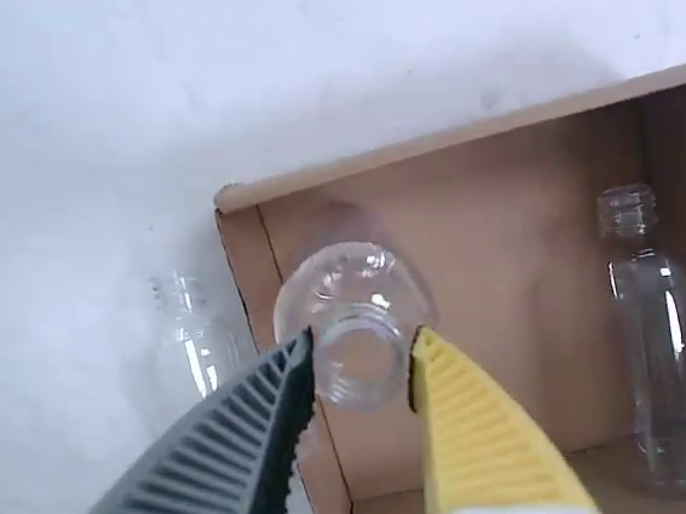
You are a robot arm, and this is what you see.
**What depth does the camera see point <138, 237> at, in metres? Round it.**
I'd say 0.20 m.

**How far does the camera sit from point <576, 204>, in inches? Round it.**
I'd say 8 in.

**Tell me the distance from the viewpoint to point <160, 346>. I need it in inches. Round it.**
About 8 in.

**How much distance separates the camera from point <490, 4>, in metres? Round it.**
It's roughly 0.19 m from the lens.

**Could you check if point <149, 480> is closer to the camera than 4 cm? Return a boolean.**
False

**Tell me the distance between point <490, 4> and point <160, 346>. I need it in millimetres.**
Straight line: 174 mm.

